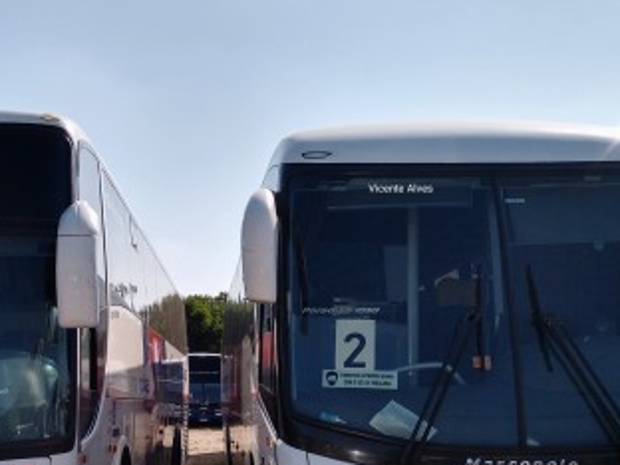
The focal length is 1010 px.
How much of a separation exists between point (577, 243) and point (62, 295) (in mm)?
3125

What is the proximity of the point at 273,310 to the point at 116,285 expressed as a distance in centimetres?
241

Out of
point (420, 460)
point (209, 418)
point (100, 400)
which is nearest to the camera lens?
point (420, 460)

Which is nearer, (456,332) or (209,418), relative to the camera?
(456,332)

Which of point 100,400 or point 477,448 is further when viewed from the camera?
point 100,400

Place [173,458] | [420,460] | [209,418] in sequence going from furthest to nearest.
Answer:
[209,418] → [173,458] → [420,460]

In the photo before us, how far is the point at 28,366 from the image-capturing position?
236 inches

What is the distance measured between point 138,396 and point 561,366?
4813mm

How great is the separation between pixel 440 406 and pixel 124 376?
355 centimetres

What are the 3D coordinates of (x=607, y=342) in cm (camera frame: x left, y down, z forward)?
(-173, 66, 614)

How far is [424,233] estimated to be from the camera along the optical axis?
6423 millimetres

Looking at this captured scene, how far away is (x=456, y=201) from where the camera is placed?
21.3 feet

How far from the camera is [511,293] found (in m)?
6.19

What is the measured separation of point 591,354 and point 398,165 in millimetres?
1634

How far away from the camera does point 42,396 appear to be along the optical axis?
5.98m

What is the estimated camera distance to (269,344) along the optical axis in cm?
660

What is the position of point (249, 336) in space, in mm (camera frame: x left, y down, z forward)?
(554, 955, 9206)

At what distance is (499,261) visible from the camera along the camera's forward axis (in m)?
6.28

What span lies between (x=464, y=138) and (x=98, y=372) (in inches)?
114

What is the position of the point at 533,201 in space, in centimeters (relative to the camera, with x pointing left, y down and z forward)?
(-136, -18, 650)

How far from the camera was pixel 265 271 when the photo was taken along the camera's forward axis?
19.6ft

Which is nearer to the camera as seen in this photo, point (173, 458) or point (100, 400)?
point (100, 400)

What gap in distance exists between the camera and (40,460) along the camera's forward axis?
5.87 meters
